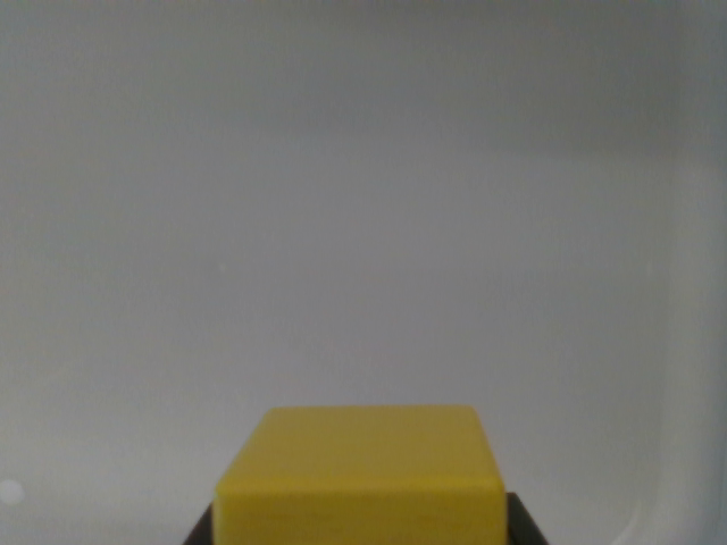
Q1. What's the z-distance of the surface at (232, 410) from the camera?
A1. 38.7 cm

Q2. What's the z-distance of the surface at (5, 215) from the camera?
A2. 38.1 cm

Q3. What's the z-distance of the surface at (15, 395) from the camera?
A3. 39.3 cm

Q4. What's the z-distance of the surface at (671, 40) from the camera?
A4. 34.9 cm

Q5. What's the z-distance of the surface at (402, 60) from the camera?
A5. 35.8 cm

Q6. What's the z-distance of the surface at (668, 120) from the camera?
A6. 35.4 cm

